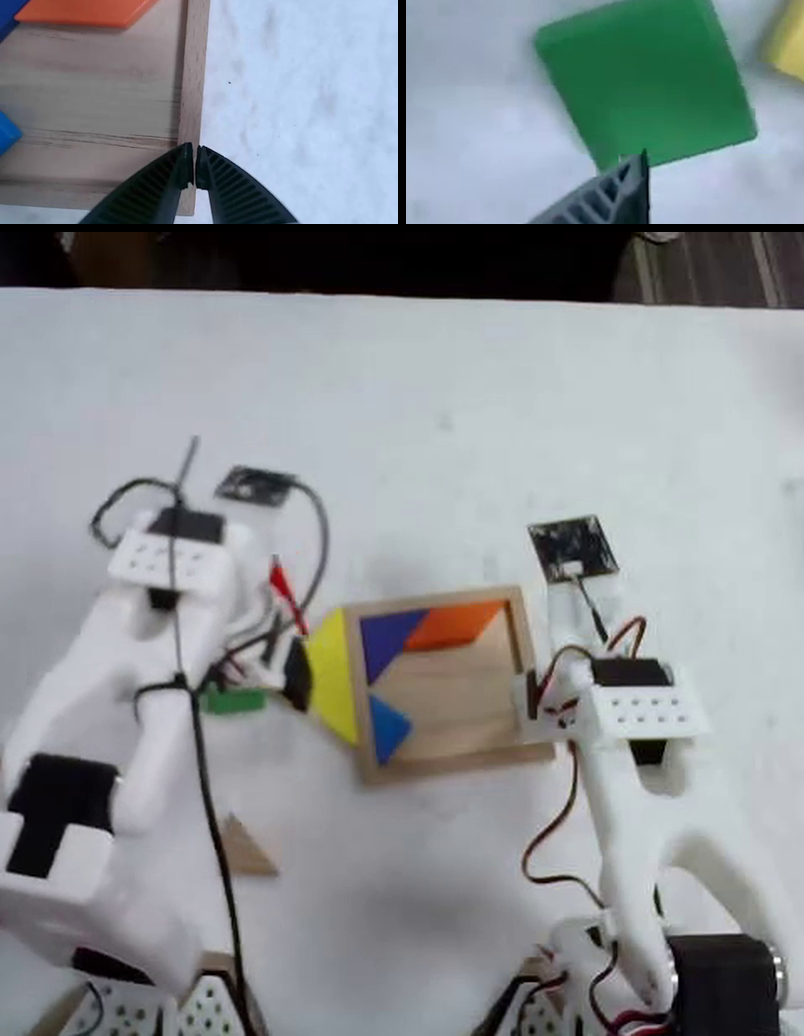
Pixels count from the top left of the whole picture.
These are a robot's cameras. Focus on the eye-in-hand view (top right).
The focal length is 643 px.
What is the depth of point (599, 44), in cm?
12.4
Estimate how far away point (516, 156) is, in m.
0.145
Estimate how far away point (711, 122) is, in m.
0.132
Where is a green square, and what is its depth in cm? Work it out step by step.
Position in the image: (646, 76)
Edges: (568, 110), (732, 53)
Size in the image = sqrt((732 - 568)^2 + (110 - 53)^2) = 174 px
Physical size ≈ 3.5 cm
Depth = focal length * physical size / size in the image = 643 * 3.5 / 174 = 12.9 cm
